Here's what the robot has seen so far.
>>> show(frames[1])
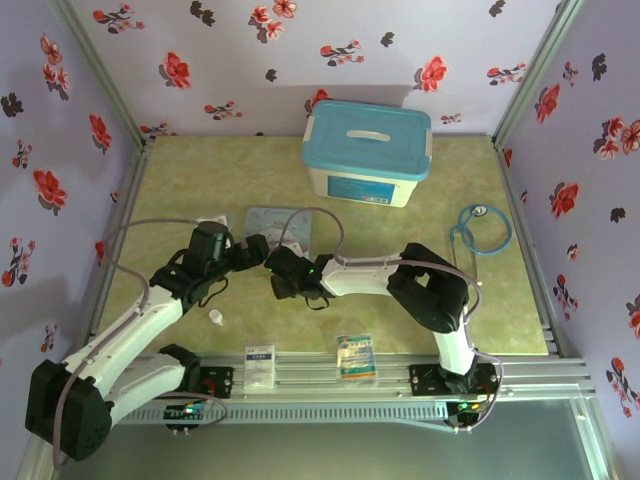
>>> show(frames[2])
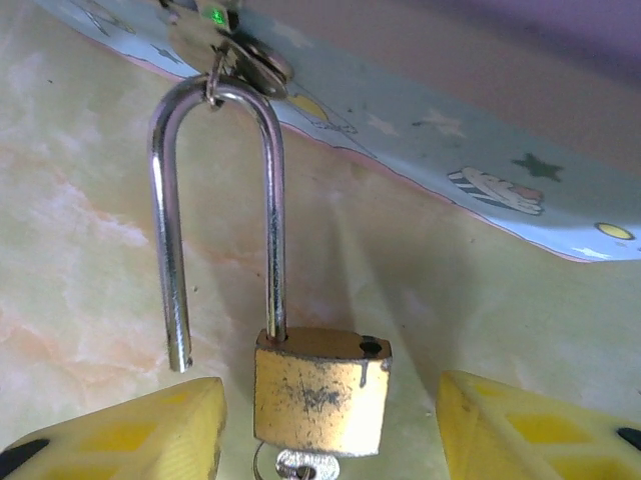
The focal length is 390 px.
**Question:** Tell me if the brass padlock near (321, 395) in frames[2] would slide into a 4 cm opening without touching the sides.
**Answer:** yes

